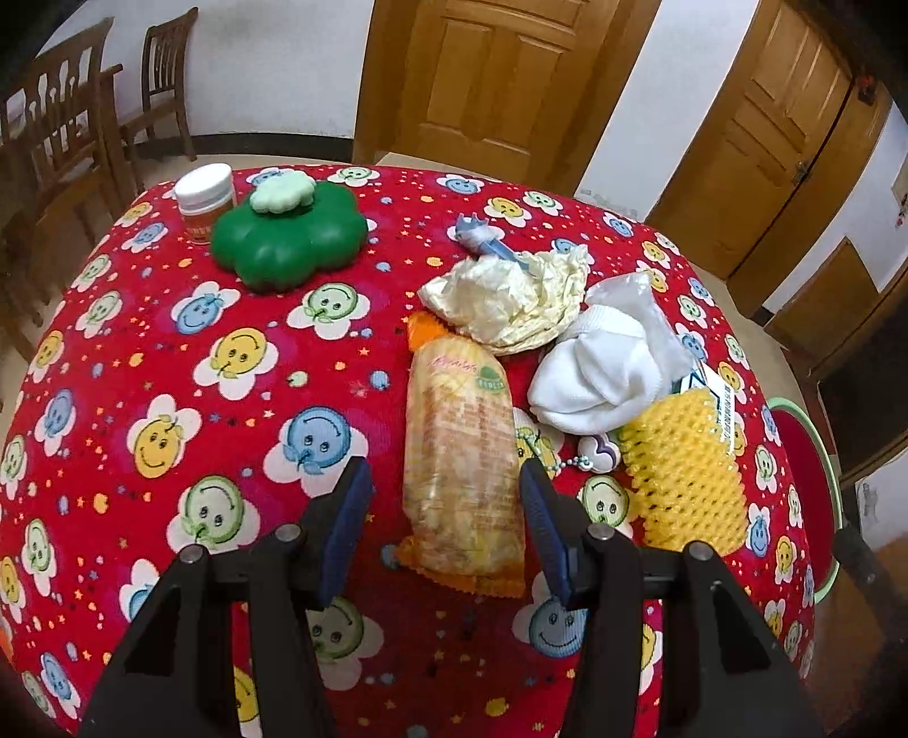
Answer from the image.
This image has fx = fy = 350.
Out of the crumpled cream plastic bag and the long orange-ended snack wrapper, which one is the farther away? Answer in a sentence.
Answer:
It would be the crumpled cream plastic bag.
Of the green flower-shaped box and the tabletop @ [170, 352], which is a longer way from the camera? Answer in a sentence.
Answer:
The more distant is the green flower-shaped box.
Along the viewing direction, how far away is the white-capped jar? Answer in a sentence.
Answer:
It's 5.9 inches away.
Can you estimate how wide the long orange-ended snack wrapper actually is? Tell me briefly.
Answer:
The long orange-ended snack wrapper: about 1.6 inches.
